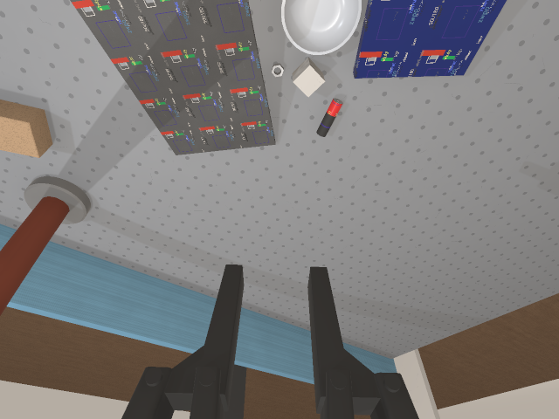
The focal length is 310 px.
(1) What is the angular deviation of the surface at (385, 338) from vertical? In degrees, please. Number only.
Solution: 90
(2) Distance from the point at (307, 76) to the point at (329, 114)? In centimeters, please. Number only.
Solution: 6.4
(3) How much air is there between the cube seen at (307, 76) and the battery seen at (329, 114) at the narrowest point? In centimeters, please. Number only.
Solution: 3.2
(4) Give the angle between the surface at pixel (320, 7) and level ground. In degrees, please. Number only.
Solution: 0
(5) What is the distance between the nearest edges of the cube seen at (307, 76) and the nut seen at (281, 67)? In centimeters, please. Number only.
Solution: 1.2
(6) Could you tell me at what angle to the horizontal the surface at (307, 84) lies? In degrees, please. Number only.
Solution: 0
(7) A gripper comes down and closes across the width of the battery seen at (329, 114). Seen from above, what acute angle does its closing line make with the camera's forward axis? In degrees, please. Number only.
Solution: 70
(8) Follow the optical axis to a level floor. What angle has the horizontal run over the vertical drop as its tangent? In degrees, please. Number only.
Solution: 44
